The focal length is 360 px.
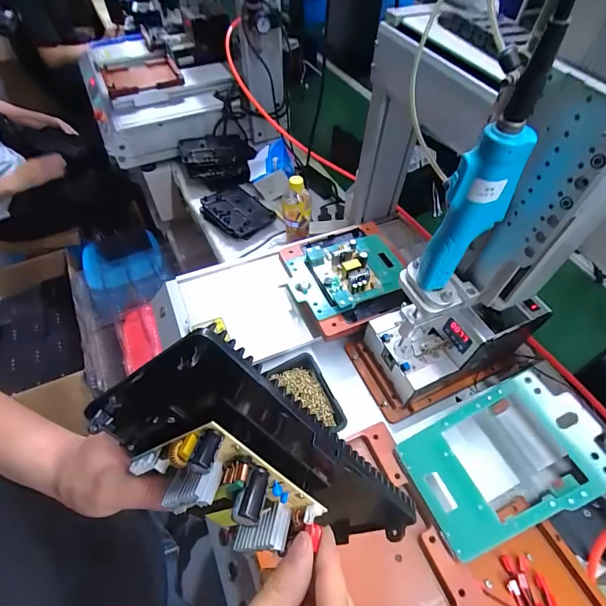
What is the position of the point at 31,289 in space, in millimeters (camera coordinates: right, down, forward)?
(-1039, -51, 1386)

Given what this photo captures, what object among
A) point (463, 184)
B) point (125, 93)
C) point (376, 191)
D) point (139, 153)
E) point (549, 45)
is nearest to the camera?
point (549, 45)

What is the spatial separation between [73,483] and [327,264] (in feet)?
1.562

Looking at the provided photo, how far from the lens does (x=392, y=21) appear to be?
1.633 feet

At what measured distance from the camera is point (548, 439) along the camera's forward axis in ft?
1.628

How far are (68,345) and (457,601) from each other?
1.365m

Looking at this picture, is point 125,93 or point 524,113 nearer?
point 524,113

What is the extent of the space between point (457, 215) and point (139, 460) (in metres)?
0.297

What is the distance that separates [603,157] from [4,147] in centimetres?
166.3

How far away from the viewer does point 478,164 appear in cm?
26.5

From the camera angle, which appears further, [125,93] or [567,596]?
[125,93]

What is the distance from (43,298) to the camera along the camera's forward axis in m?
1.374

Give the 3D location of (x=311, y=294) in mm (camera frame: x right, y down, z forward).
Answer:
(13, -14, 590)

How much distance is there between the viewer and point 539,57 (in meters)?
0.212

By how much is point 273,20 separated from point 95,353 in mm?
1041

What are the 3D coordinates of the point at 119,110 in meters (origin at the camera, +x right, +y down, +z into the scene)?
(-0.531, -0.558, 1.047)

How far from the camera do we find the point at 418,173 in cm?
103.9

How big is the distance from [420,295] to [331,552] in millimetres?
255

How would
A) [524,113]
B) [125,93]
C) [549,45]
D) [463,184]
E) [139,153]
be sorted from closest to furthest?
[549,45] → [524,113] → [463,184] → [125,93] → [139,153]

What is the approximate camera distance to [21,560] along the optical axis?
0.265 metres

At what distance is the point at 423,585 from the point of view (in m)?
0.384

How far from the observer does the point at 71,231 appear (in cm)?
135.2

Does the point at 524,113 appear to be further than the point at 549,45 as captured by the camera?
Yes
